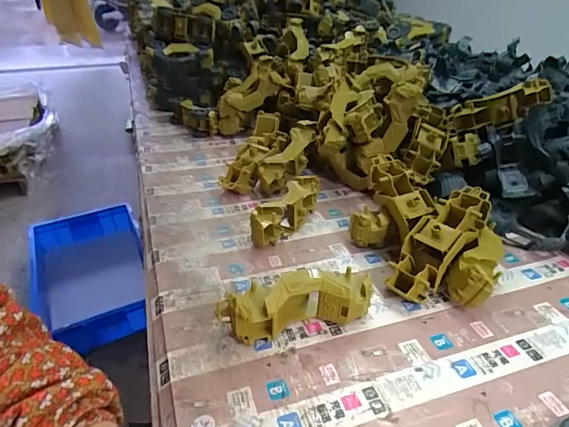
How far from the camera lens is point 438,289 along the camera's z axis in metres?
0.501

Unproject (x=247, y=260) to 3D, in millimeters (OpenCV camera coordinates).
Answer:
(-52, 68, 557)

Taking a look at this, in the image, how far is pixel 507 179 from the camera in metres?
0.648

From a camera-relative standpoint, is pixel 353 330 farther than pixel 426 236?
No

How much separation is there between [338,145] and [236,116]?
346mm

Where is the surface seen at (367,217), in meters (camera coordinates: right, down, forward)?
(0.119, 0.005, 0.557)

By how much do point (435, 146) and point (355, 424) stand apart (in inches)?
19.57

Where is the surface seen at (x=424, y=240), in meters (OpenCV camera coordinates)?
(0.177, 0.034, 0.493)

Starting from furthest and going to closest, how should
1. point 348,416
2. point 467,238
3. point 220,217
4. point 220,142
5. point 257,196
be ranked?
point 220,142 > point 257,196 > point 220,217 > point 467,238 > point 348,416

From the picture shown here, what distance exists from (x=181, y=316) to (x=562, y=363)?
0.421m

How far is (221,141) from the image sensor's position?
3.101 ft

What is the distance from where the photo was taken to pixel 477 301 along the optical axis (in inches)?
17.91

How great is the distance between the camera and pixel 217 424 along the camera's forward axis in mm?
354

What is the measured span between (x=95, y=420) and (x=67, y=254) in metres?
1.635

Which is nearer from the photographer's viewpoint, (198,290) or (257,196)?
(198,290)

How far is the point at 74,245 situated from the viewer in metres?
1.728

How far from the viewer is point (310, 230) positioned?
626 millimetres

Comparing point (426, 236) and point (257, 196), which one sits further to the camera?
point (257, 196)

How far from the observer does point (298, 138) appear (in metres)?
0.736

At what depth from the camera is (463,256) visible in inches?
18.51

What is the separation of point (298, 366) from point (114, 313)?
3.528 feet

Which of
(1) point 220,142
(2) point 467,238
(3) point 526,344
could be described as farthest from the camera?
(1) point 220,142

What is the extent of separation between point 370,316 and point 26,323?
1.147ft
